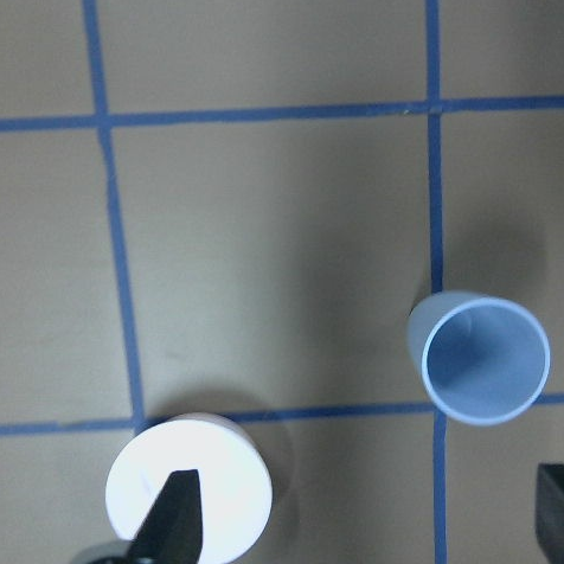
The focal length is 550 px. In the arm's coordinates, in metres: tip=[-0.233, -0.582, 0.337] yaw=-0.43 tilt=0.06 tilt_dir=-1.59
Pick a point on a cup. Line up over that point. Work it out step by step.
Cup: pixel (478, 347)
Going straight down, the gripper lands at: (330, 292)
Gap right in the image ≈ 0.115 m
Gap up in the image ≈ -0.044 m
Image right, in the arm's axes = (cos(yaw), sin(yaw)) = (cos(-0.43), sin(-0.43)) = (0.909, -0.417)
Image up, in the arm's axes = (-sin(yaw), cos(yaw)) = (0.417, 0.909)
Move = gap right × image right + gap up × image up = 0.115 × (0.909, -0.417) + (-0.044) × (0.417, 0.909) = (0.086, -0.088) m
Goal = tip + move = (-0.233, -0.582) + (0.086, -0.088) = (-0.147, -0.670) m
Distance to move = √(0.086² + (-0.088)²) = 0.123 m
Lined up before moving (within 0.02 m)? 0.123 ≥ 0.02, so no
